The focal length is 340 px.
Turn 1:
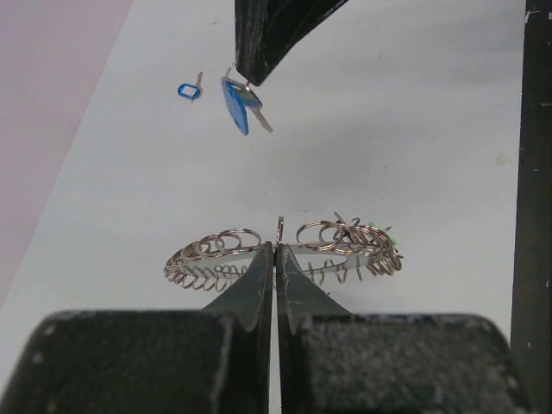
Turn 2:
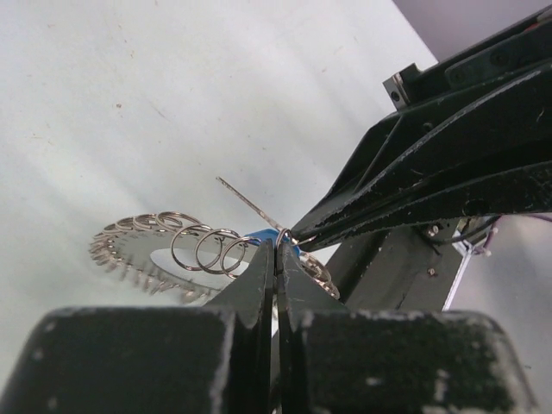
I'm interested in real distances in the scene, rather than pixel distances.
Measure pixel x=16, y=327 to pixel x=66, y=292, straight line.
Roughly 1.3 inches
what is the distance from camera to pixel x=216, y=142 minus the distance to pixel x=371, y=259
Roughly -2.1 inches
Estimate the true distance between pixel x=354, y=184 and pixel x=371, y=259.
Roughly 9.5 inches
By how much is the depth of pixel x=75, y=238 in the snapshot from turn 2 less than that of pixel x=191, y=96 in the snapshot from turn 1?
11.5 inches
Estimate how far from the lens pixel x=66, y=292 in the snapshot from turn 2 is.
Roughly 9.6 inches
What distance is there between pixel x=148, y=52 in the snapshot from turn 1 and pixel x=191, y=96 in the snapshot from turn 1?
Roughly 6.8 inches
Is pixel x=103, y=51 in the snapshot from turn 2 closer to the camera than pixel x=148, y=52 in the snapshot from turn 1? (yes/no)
Yes
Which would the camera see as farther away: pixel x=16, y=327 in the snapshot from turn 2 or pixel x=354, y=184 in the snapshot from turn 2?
Pixel x=16, y=327 in the snapshot from turn 2
